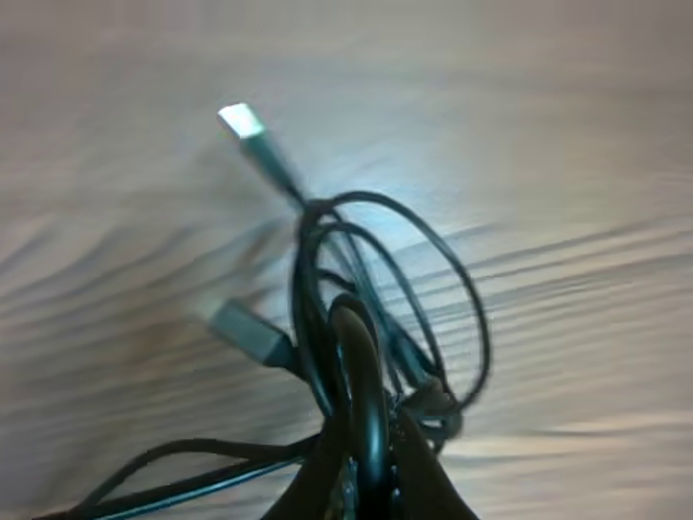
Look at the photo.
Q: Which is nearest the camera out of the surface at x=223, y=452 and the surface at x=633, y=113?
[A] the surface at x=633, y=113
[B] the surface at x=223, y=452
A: [B]
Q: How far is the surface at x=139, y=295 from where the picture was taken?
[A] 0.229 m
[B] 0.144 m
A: [A]
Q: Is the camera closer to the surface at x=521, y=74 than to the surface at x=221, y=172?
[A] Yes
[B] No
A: [B]
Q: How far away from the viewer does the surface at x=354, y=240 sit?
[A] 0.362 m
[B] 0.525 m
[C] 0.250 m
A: [C]
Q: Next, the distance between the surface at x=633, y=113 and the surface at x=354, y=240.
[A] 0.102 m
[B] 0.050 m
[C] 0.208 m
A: [C]
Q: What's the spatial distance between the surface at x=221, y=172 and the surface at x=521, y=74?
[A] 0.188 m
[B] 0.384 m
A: [A]
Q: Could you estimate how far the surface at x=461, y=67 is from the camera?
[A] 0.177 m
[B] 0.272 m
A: [B]
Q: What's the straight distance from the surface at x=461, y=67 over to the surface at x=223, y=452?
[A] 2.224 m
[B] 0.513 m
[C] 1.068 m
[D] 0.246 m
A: [D]
